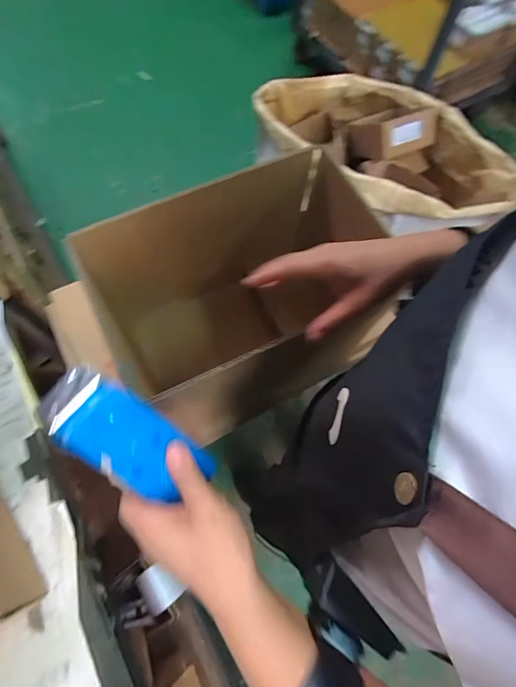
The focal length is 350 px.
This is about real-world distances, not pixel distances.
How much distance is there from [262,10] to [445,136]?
180.1 centimetres

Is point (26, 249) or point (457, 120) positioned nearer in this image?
point (457, 120)

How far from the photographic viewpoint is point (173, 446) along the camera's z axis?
0.28 meters

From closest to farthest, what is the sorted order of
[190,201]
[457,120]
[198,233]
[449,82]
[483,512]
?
[483,512], [190,201], [198,233], [457,120], [449,82]

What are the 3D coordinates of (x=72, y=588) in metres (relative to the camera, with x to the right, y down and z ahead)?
(-0.238, 0.312, 0.437)

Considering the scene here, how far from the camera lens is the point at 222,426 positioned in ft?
2.31

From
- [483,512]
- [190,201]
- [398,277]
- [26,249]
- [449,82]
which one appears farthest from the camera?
[449,82]

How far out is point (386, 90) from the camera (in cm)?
103.5

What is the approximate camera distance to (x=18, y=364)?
557 mm

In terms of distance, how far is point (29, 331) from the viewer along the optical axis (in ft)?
2.57

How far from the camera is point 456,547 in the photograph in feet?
0.47

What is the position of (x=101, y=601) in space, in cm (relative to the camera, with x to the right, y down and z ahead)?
(-20.5, 33.5, 44.6)

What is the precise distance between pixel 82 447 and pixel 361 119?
3.996 feet

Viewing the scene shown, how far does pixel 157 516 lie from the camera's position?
0.845 feet

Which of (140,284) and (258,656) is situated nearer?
(258,656)

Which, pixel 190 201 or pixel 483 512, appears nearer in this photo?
pixel 483 512

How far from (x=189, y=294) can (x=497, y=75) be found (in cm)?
181.5

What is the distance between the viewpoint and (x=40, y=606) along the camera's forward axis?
438 millimetres

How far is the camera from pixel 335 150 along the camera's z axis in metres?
1.08

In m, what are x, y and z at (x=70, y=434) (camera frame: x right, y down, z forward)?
(-0.149, 0.072, 0.273)

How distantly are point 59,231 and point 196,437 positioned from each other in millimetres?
1532

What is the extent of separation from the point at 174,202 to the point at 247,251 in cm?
21.9

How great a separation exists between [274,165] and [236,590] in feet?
1.81
